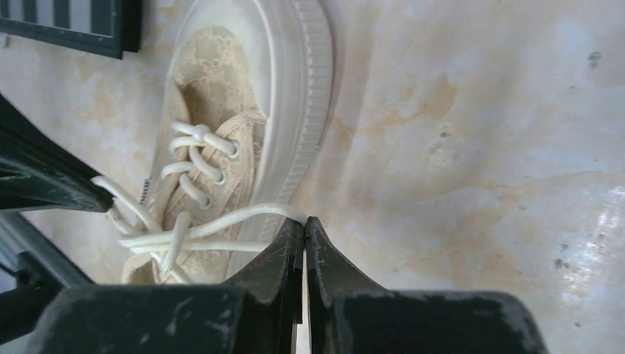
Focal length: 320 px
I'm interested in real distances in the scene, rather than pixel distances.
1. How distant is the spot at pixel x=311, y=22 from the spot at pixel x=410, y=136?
Approximately 7.6 centimeters.
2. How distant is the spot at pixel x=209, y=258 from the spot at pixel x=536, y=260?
Approximately 15.7 centimeters.
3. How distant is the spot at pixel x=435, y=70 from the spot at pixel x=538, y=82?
Approximately 4.2 centimeters.
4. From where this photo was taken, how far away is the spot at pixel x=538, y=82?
Approximately 13.1 centimeters.
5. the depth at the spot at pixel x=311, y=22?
Approximately 16.1 centimeters.
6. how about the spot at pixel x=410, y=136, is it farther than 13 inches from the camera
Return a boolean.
False
